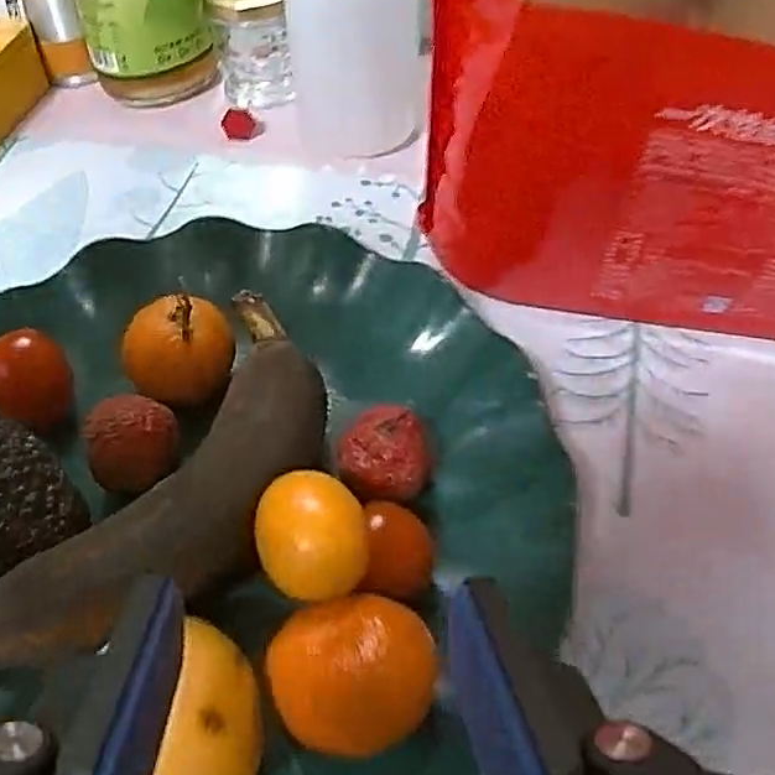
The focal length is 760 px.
- Does the dark green scalloped plate located at [511, 415] need to move down or up in the image so that it reaches the yellow citrus?
- down
- which direction does the blackened banana have to move sideways to be centered in the pic?
- right
- The spot occupied by the blackened banana located at [177, 526] is where the dark green scalloped plate located at [511, 415] needs to end up; what move in the camera's left/right, up/down and forward/back directions gets it there?
- left 100 mm, down 29 mm, back 39 mm
- Can you tell me if the yellow citrus is too wide for a gripper that opens to 50 mm? (yes/no)
- no
- In the frame, is the yellow citrus to the right or to the left of the blackened banana?
- right
- Look at the dark green scalloped plate located at [511, 415]: is the tomato located at [25, 378] to its left or its right in the photo?
- left
